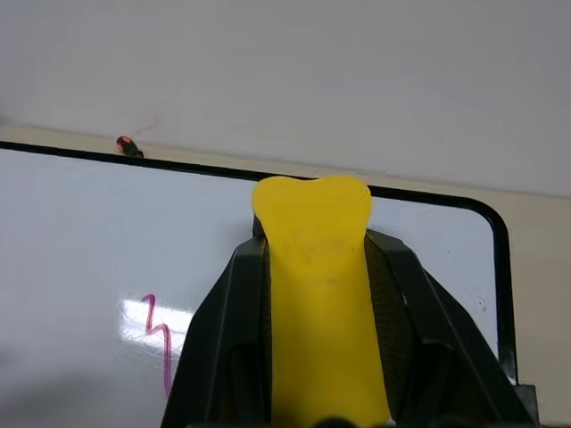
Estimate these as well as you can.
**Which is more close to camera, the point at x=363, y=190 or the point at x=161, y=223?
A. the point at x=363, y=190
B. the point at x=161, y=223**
A. the point at x=363, y=190

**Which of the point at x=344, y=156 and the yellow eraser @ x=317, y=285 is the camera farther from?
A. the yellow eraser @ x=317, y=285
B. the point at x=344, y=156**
B. the point at x=344, y=156

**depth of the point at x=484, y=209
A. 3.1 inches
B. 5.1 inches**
B. 5.1 inches

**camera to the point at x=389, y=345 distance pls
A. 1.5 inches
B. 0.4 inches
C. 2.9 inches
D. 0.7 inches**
C. 2.9 inches

